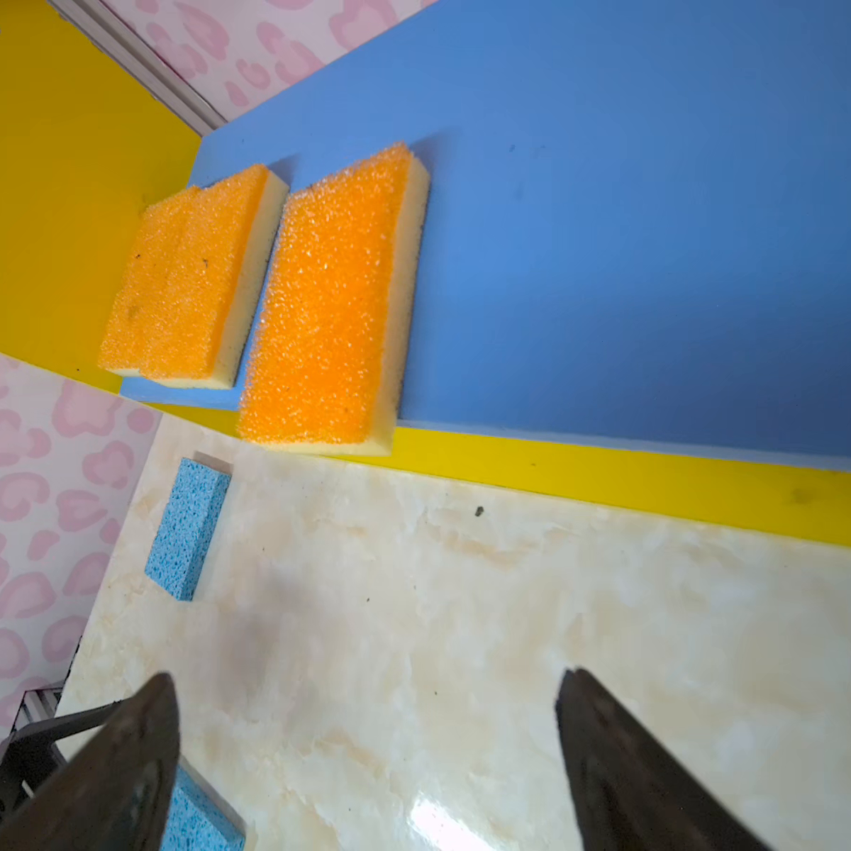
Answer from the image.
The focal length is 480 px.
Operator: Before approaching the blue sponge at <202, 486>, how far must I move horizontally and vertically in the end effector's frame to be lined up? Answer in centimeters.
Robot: left 16, down 17
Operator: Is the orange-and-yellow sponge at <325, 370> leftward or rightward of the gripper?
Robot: left
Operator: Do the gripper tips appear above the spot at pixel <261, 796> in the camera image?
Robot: yes
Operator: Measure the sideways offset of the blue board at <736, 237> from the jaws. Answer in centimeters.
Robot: right 10
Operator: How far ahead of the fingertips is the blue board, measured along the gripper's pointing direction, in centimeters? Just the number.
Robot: 7
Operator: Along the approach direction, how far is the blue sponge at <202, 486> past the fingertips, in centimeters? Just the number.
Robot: 34
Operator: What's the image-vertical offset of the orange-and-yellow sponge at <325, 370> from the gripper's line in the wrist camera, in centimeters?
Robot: up 2
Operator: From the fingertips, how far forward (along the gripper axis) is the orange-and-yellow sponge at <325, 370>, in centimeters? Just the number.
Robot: 11
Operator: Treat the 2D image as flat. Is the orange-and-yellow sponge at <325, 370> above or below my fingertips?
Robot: above
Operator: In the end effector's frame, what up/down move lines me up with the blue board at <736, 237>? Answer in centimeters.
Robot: up 7
